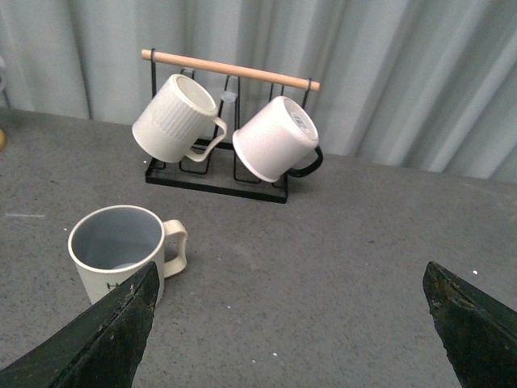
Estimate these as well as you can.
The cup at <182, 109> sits 347 mm from the gripper's fingertips.
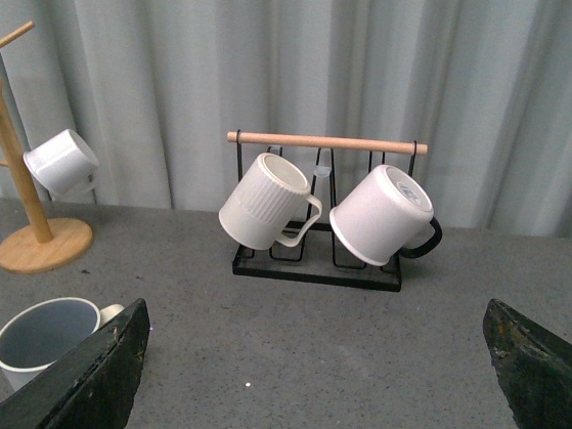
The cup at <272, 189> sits 373 mm from the gripper's fingertips.
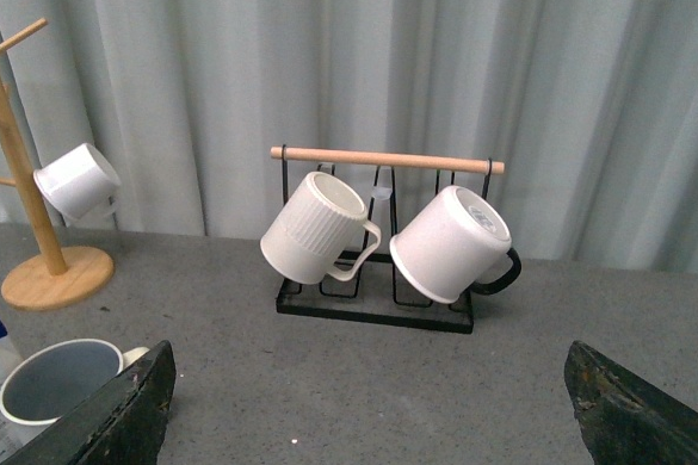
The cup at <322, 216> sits 374 mm from the gripper's fingertips.
